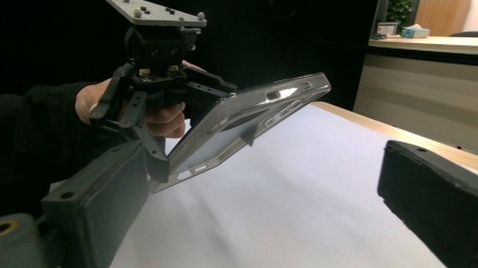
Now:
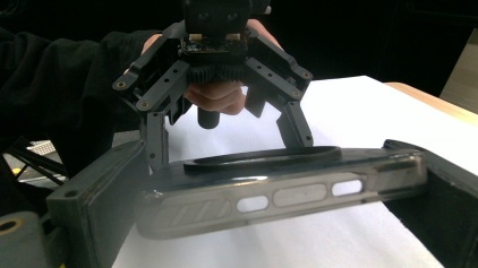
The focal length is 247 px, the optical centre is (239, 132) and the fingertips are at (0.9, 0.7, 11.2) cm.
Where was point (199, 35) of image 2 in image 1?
[148, 70]
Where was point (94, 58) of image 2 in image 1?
[19, 113]
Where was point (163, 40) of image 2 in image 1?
[118, 78]
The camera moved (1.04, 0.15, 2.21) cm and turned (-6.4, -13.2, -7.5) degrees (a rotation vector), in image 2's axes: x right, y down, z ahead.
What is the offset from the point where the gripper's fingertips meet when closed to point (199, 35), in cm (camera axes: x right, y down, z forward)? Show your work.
Same point in image 1: (148, 70)
Lens distortion: small
Corrected for the turn = (148, 70) rotated by (6.4, 13.2, 7.5) degrees = (217, 36)
Disparity in x = 217 - 199 = 18 px
Pixels from centre = 217 - 239 = -22 px
Depth = (focal length * move right - pixels from centre * move ahead) / disparity = (247 * 1.04 - (-22) * 2.21) / 18 = (256.88 - (-48.62)) / 18 = 305.5 / 18 = 17.0 cm
Right of the camera = (x - centre x) * depth / focal length = (199 - 239) * 17.0 / 247 = -2.8 cm
Down from the camera = (y - centre y) * depth / focal length = (35 - 132) * 17.0 / 247 = -6.7 cm
From the fingertips = (right, down, depth) - fingertips = (-2.8, -6.7, 17.0) - (0.9, 0.7, 11.2) = (-3.7, -7.4, 5.8) cm
Would the fingertips close on that exact spot? no
